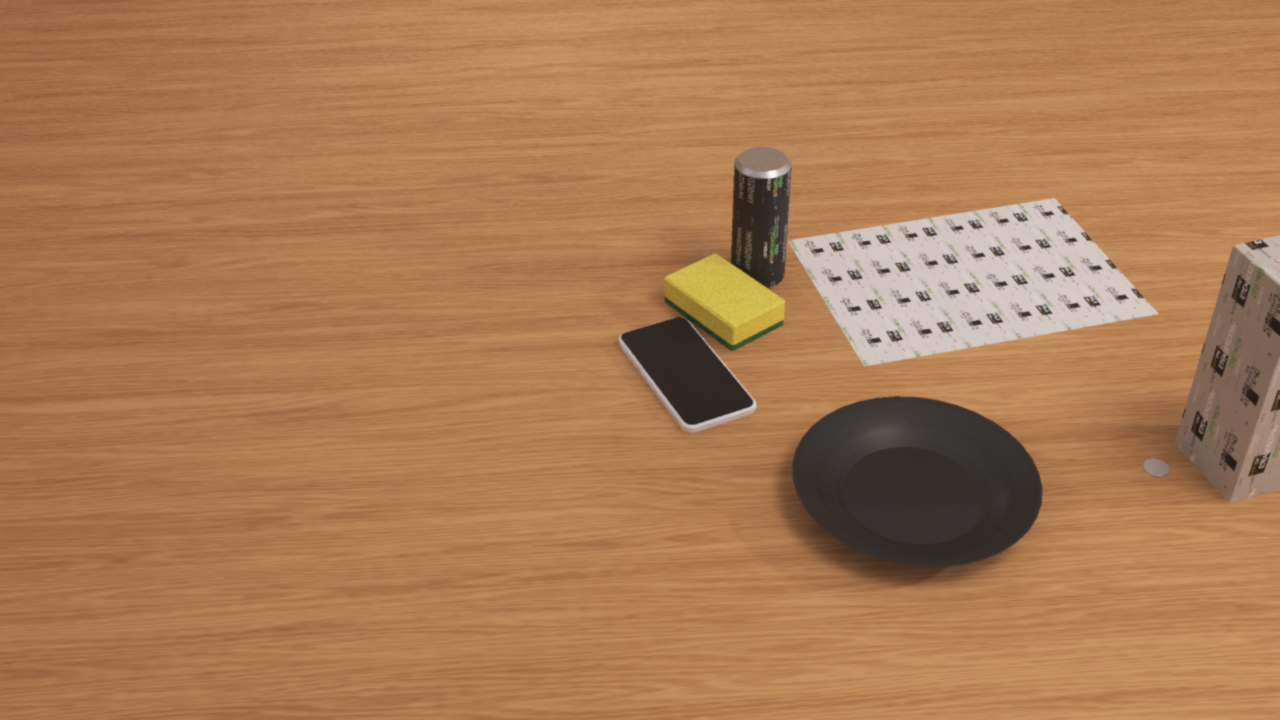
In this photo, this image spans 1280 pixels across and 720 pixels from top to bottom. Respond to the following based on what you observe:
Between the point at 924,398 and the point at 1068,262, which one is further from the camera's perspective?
the point at 1068,262

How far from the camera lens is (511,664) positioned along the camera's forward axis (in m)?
1.060

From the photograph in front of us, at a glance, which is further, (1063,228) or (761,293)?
(1063,228)

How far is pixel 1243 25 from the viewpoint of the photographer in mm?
1849

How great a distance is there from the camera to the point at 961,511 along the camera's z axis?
1.172 metres

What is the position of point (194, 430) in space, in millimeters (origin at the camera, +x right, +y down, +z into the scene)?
(-386, 61, 1263)

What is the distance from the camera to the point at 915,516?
116.8 cm

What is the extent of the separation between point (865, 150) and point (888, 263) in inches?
8.59

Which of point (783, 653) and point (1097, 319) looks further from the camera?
point (1097, 319)

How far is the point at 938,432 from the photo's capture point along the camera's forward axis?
1.235 meters

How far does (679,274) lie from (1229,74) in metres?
0.804

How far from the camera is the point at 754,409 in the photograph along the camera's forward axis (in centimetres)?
127.2

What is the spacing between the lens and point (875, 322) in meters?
1.373

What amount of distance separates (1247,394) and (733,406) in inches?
16.28

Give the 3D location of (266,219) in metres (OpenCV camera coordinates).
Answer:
(-0.390, -0.147, 1.521)

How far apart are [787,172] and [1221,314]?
1.313 feet

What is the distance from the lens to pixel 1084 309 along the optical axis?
1.386 meters
